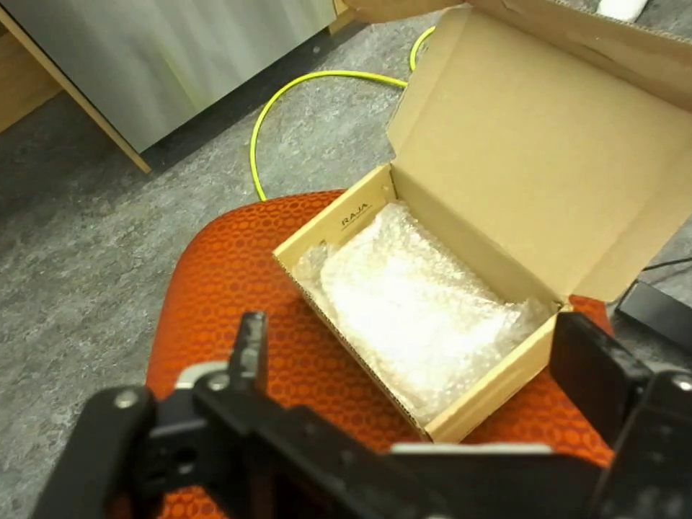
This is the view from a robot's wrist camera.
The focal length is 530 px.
Input: Quick one: point x=559, y=116 nearer the lens than point x=166, y=179? (Y/N)
Output: Y.
Input: Quick one: point x=401, y=294 nearer the lens than point x=357, y=493? (Y/N)
Output: N.
Input: Quick one: point x=415, y=367 nearer the lens than point x=11, y=292? (Y/N)
Output: Y.
Input: From this vantage point, how far off is point x=594, y=34? A rough figure will do.
Output: The camera is 0.37 m from point x=594, y=34.
Input: Using depth, how far is point x=11, y=292 from point x=594, y=34? A rough figure will do.
Output: About 1.38 m, straight-line.
